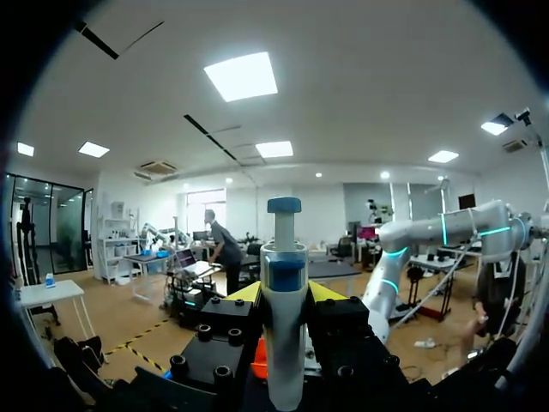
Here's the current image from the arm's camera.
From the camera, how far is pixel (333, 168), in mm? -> Somewhere near 3973 millimetres.
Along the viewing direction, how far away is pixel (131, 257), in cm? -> Its depth is about 221 centimetres.
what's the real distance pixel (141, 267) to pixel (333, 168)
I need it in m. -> That's roughly 5.45 metres.
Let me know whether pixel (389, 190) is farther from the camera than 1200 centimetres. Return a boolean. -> False
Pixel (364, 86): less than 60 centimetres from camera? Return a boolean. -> False
